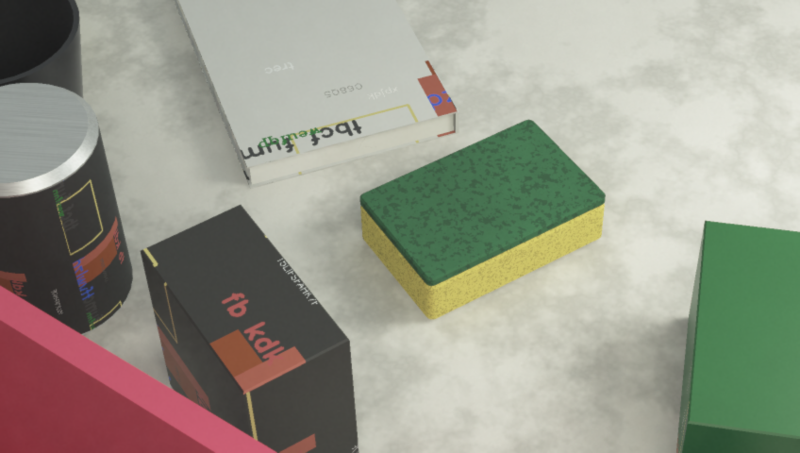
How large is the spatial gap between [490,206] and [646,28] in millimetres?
200

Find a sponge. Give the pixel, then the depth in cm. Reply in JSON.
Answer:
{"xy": [481, 217], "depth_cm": 76.7}

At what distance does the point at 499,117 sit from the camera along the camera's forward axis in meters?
0.862

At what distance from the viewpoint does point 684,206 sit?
81.2 centimetres

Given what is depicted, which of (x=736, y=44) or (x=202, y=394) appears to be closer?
(x=202, y=394)

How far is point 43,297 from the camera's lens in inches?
28.86

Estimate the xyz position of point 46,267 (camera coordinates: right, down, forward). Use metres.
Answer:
(-0.163, 0.019, 0.719)

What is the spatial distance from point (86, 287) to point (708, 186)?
326 mm

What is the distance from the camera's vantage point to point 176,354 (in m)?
0.697

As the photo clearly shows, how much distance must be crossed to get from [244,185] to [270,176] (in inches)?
0.58

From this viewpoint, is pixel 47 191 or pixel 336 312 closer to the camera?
pixel 47 191

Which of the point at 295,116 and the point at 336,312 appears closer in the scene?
the point at 336,312

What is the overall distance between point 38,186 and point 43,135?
0.097ft

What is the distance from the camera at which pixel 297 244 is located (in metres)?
0.801

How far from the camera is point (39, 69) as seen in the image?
758 mm

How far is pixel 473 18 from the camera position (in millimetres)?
921

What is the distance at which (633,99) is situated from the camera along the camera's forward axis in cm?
86.9

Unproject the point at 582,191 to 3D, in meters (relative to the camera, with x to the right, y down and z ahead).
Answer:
(0.091, -0.018, 0.777)
